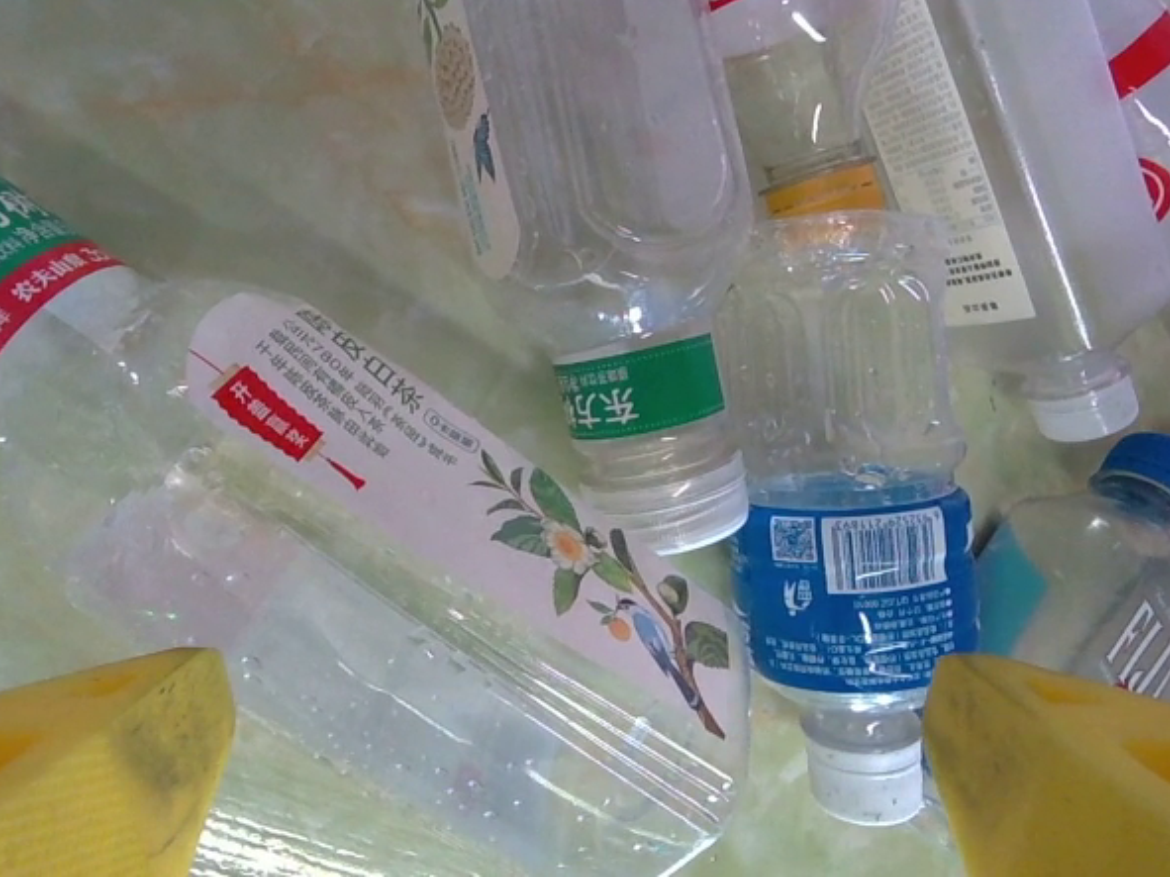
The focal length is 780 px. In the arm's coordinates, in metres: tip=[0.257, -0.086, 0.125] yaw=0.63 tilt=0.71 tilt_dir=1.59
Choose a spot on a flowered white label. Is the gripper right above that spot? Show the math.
Flowered white label: pixel (446, 519)
Spot straight below the gripper: (470, 586)
Error right in the image: about -0.002 m
Error up in the image: about 0.011 m
Image right, in the arm's axes = (cos(yaw), sin(yaw)) = (cos(0.63), sin(0.63)) = (0.808, 0.589)
Image up, in the arm's axes = (-sin(yaw), cos(yaw)) = (-0.589, 0.808)
Move = error right * image right + error up * image up = -0.002 * (0.808, 0.589) + 0.011 * (-0.589, 0.808) = (-0.008, 0.008) m
New position = tip + move = (0.257, -0.086) + (-0.008, 0.008) = (0.249, -0.078) m
Distance to move = sqrt((-0.008)^2 + 0.008^2) = 0.011 m
Lined up (within 0.02 m)? 0.011 < 0.02, so yes
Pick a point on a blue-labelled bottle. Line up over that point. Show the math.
Blue-labelled bottle: pixel (856, 559)
Spot straight below the gripper: (470, 586)
Error right in the image: about 0.102 m
Error up in the image: about -0.003 m
Image right, in the arm's axes = (cos(yaw), sin(yaw)) = (cos(0.63), sin(0.63)) = (0.808, 0.589)
Image up, in the arm's axes = (-sin(yaw), cos(yaw)) = (-0.589, 0.808)
Move = error right * image right + error up * image up = 0.102 * (0.808, 0.589) + (-0.003) * (-0.589, 0.808) = (0.084, 0.058) m
New position = tip + move = (0.257, -0.086) + (0.084, 0.058) = (0.341, -0.028) m
Distance to move = sqrt(0.084^2 + 0.058^2) = 0.102 m
Lined up to begin with (within 0.02 m)? 0.102 >= 0.02, so no
